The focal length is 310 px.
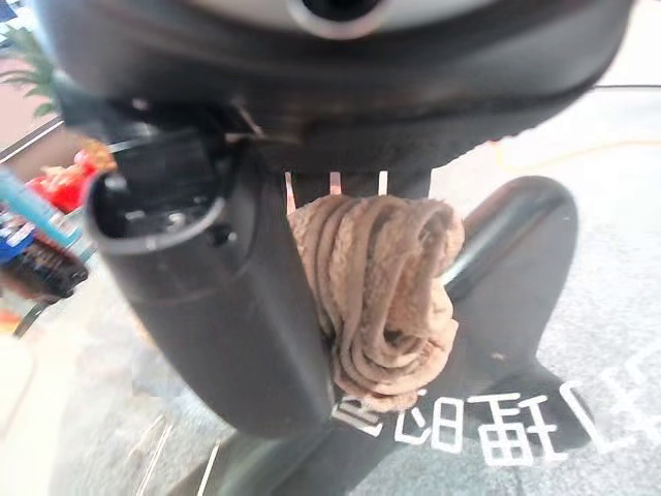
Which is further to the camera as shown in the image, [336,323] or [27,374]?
[27,374]

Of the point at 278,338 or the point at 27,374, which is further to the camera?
the point at 27,374

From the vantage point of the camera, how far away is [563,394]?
127 millimetres

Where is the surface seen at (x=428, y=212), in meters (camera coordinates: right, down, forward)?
(0.025, -0.011, 0.077)

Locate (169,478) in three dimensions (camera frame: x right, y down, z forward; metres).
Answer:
(-0.088, 0.122, 0.174)

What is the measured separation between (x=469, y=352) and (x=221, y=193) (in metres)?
0.167

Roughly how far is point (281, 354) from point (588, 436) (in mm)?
120

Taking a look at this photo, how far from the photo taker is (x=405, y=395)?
9.6 centimetres

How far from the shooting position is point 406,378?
0.301 ft

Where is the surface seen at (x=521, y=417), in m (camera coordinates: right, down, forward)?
(0.075, 0.062, 0.122)

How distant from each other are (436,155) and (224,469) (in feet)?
0.535

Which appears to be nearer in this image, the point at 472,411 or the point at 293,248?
the point at 293,248

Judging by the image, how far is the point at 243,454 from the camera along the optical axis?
0.490 feet

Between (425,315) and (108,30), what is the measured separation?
0.080 meters

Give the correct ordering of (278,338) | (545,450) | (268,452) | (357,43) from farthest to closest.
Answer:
(268,452) → (545,450) → (278,338) → (357,43)

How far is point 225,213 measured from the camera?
5.3 centimetres

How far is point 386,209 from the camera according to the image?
80mm

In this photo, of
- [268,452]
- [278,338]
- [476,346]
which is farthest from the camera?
[476,346]

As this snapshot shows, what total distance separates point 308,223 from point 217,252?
0.118ft

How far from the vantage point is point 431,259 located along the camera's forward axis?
77 mm

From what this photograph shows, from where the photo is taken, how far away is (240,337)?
6.4 cm

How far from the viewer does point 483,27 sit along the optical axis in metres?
0.043

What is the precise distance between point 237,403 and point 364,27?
7.8 cm
